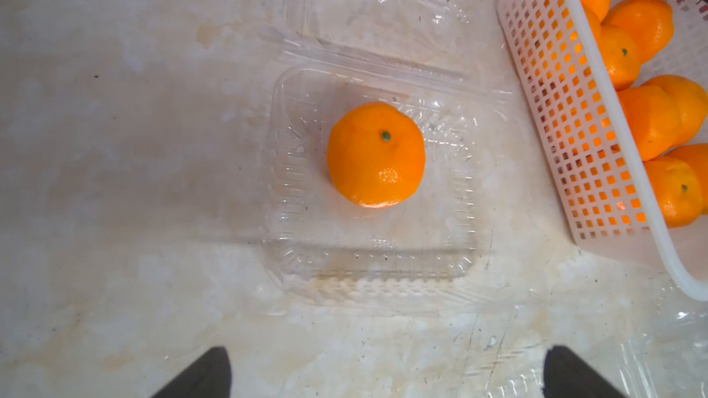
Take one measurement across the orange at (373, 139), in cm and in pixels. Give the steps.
True size ≈ 6.9 cm
Endpoints: (370, 103), (381, 207)
Apparent size = √((381 − 370)² + (207 − 103)²) = 105 px
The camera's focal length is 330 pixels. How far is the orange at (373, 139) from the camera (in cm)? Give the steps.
Distance = focal length × true size / apparent size = 330 × 6.9 / 105 = 21.7 cm
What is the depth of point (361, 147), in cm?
21.6
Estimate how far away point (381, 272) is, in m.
0.256
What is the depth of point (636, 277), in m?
0.350
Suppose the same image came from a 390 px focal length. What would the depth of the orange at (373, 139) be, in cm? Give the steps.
Distance = focal length × true size / apparent size = 390 × 6.9 / 105 = 25.6 cm
